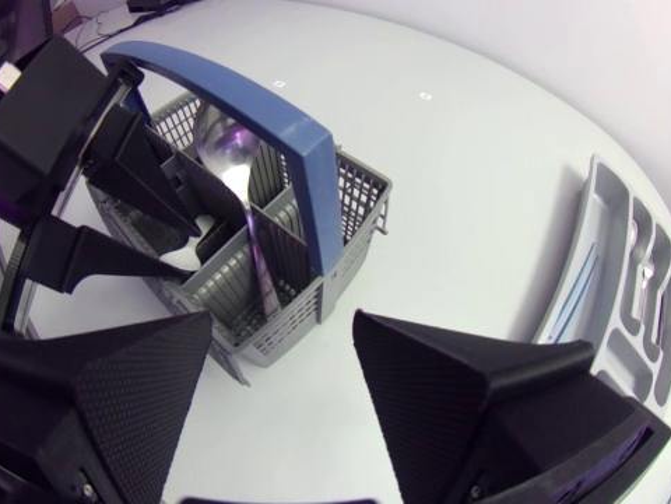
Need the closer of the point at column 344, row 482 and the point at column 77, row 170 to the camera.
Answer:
the point at column 77, row 170
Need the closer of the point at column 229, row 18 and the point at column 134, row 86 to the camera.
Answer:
the point at column 134, row 86
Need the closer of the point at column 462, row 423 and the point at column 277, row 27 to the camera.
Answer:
the point at column 462, row 423
